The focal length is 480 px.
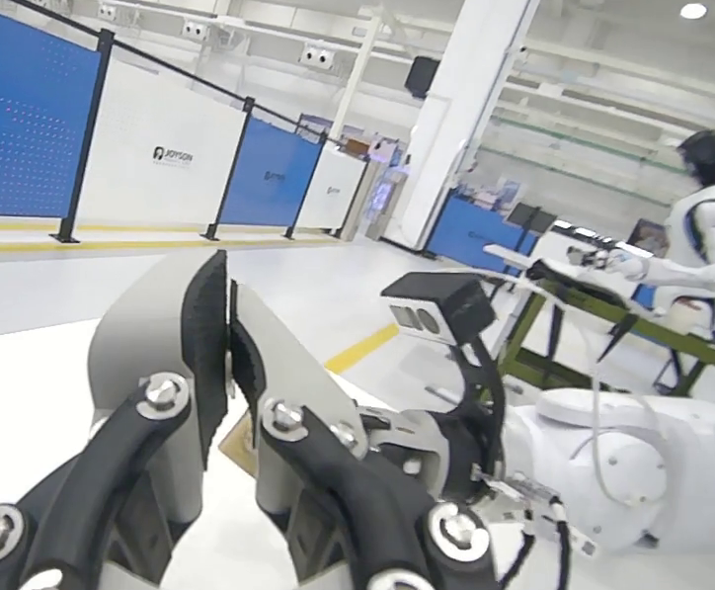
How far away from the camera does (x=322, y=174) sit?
16.253ft

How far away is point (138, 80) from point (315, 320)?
1763 mm

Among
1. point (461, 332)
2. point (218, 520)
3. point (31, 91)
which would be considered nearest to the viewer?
point (461, 332)

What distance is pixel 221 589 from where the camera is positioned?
1.122 ft

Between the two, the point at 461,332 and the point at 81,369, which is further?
the point at 81,369

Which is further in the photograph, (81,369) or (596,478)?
(81,369)

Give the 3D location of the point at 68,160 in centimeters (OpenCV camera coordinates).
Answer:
(-153.5, -73.5, 227.1)

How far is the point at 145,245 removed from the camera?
289.4 centimetres

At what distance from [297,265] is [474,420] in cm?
373.4

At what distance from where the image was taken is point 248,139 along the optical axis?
12.033ft

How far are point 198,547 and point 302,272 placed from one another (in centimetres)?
349.3

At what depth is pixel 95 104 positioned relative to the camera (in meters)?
2.282

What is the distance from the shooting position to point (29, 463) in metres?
0.350

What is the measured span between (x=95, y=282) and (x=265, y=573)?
6.866 feet

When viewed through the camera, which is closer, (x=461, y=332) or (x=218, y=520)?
(x=461, y=332)

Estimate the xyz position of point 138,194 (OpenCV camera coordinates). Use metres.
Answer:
(-1.402, -0.663, 2.857)

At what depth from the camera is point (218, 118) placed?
3.247 metres

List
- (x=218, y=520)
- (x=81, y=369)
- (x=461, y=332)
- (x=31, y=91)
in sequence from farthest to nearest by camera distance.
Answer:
(x=31, y=91) > (x=81, y=369) > (x=218, y=520) > (x=461, y=332)

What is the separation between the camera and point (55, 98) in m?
2.061

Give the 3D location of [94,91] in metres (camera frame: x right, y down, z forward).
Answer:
(-1.366, -1.090, 2.246)

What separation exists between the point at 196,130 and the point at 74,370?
2.962 metres

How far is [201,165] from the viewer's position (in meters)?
3.302

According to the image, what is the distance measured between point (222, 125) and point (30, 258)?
181.9 cm
